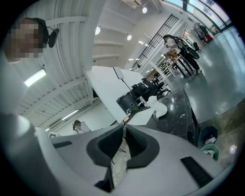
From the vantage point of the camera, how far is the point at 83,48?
1043 millimetres

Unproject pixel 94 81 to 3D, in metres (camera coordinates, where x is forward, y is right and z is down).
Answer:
(1.646, -0.866, -0.461)

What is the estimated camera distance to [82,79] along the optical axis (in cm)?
202.1

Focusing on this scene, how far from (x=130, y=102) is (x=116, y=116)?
2.272 feet

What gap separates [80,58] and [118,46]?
6.099 metres

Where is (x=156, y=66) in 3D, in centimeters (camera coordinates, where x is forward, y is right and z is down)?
(479.8, 325.6, -287.1)

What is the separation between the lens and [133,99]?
6.651 feet

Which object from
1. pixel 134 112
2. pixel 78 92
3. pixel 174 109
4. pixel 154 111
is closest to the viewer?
pixel 174 109

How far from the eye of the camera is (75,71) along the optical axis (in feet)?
5.400

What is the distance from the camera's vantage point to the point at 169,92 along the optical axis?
6.332 feet

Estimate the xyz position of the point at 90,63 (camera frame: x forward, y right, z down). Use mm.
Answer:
(1554, -1045, -1054)

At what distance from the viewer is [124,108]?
186.3 centimetres

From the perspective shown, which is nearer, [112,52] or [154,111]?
[154,111]

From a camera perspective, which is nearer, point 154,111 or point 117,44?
point 154,111

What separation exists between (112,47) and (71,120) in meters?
7.748

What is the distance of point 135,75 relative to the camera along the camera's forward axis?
4.082 metres

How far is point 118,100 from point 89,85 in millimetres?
1638

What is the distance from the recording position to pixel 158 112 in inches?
14.14

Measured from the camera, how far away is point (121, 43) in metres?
5.079

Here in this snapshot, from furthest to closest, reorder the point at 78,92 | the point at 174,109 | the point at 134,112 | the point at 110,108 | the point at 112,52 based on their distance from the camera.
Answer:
the point at 112,52
the point at 78,92
the point at 110,108
the point at 134,112
the point at 174,109

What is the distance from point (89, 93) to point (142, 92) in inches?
109.77

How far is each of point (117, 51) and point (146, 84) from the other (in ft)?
20.421

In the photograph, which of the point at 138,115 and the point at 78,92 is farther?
the point at 78,92
